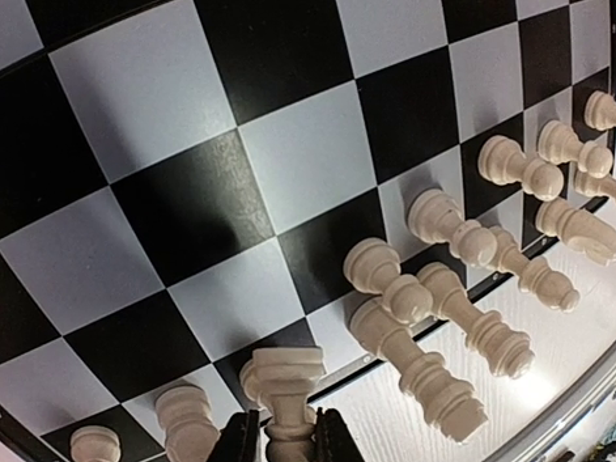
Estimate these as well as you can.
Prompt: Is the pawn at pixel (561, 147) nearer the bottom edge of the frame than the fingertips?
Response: No.

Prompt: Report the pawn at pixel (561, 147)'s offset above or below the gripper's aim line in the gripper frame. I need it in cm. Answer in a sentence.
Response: The gripper's vertical error to the pawn at pixel (561, 147), expressed in its own frame, is 4.6 cm up.

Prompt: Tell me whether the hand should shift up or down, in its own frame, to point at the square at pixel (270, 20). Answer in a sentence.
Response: For pointing at the square at pixel (270, 20), the required vertical shift in the tool frame is up.

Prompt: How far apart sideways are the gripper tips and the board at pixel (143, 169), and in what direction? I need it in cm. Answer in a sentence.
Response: In the left-right direction, the board at pixel (143, 169) is displaced from the claw by 3.1 cm to the left.

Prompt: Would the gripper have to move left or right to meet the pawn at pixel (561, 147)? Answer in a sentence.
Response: Relative to my fingers, the pawn at pixel (561, 147) is on my right.

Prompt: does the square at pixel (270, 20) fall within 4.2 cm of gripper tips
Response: no

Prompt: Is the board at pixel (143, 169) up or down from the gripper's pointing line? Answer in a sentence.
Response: In gripper coordinates, pointing straight at the board at pixel (143, 169) requires the gripper to move up.

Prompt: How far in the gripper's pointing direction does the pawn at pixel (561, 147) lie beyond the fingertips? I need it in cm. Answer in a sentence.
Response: For the fingertips to be even with the pawn at pixel (561, 147), the arm must advance 7.3 cm.

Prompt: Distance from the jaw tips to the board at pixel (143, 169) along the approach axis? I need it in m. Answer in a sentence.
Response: Along the tool axis, the board at pixel (143, 169) sits beyond the tool tip by 0.027 m.

